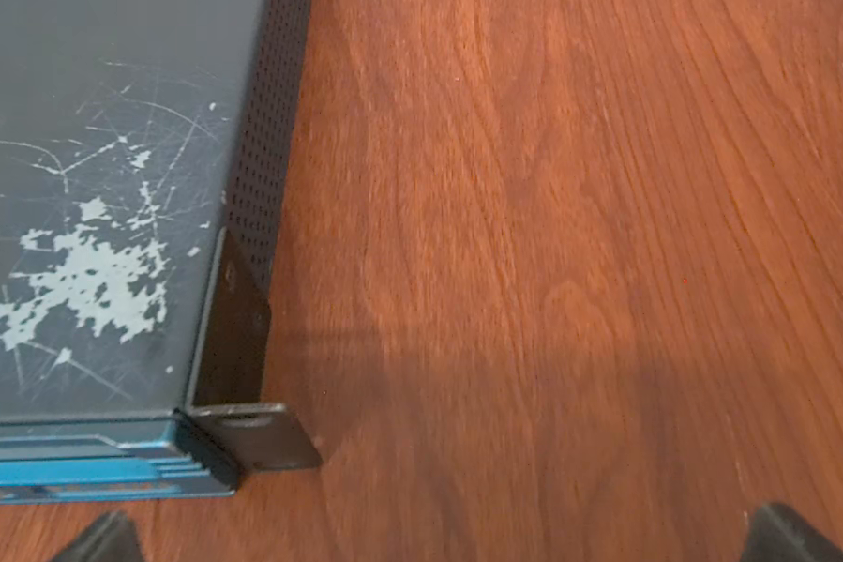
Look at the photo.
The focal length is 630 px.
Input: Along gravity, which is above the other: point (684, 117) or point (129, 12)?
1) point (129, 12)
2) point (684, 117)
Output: 1)
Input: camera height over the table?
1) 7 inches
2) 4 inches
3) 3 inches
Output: 1)
